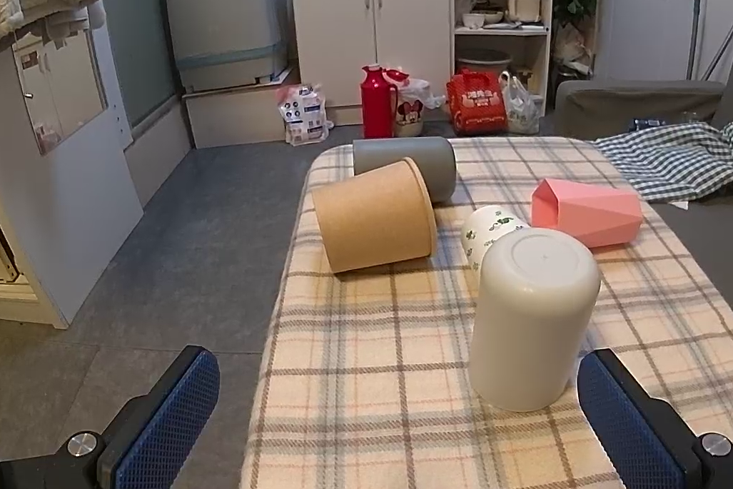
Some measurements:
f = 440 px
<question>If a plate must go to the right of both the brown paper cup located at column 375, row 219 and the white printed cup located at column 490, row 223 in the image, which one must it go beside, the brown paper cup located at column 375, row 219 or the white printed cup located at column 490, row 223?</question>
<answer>the white printed cup</answer>
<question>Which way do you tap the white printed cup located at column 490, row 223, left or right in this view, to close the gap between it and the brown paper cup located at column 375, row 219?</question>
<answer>left</answer>
